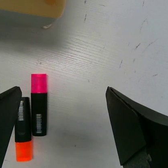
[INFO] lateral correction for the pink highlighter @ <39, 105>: left
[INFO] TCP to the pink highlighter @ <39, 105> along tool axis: 43 millimetres
